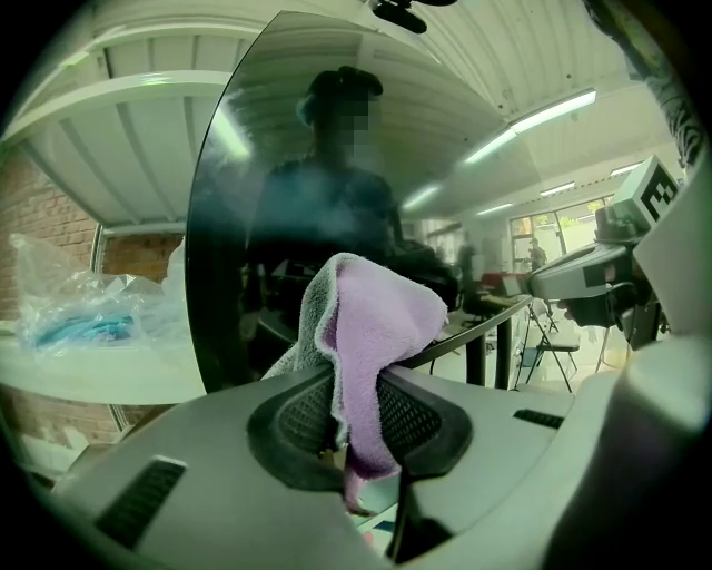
How much distance separates the camera from the surface at (307, 170)? (Unit: cm) Number only. 13.3
How far is the surface at (435, 163) away from the surface at (307, 170)? (Unit: cm) Number only. 18.7
How far does the camera sit from the surface at (324, 190)? (Unit: cm) Number only. 13.8
What distance separates the surface at (324, 206) from the surface at (353, 174)? (Unit: cm) Number only. 5.3
